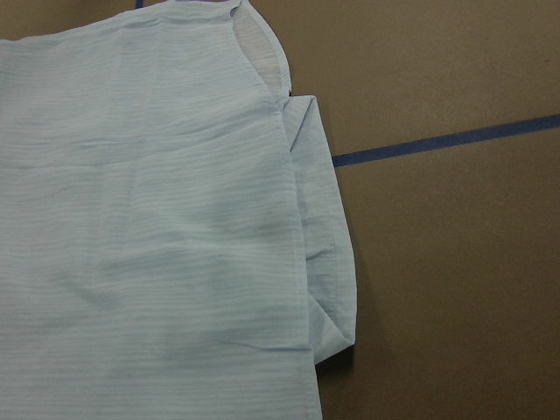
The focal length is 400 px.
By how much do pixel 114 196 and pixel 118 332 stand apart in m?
0.120

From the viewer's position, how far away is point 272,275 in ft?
0.939

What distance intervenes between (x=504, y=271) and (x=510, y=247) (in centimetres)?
1.7

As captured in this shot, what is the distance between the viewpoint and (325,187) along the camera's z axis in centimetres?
30.4

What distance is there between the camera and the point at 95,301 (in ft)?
1.040

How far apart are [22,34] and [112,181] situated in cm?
29.8

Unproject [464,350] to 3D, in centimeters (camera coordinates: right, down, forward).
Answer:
(10.8, 8.3, 23.7)

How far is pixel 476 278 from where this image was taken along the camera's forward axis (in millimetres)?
251

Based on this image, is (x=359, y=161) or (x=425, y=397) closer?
(x=425, y=397)

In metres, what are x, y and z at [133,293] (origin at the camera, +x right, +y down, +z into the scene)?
(-0.113, 0.065, 0.310)

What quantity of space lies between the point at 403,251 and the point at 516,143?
109 mm

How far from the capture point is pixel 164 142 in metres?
0.369

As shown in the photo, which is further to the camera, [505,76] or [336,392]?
[505,76]

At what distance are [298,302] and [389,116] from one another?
0.519ft

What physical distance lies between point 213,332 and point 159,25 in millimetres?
334

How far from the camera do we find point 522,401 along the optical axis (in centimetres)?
22.0

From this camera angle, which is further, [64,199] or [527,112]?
[64,199]

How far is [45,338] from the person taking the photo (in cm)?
31.7

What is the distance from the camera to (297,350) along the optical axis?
0.262 m

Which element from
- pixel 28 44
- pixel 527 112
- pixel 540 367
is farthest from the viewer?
pixel 28 44

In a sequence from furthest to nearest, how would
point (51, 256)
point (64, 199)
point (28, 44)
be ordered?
point (28, 44) > point (64, 199) > point (51, 256)

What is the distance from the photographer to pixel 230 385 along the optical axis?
26.6 cm

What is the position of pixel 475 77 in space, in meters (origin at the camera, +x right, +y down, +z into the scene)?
(0.148, -0.100, 0.307)
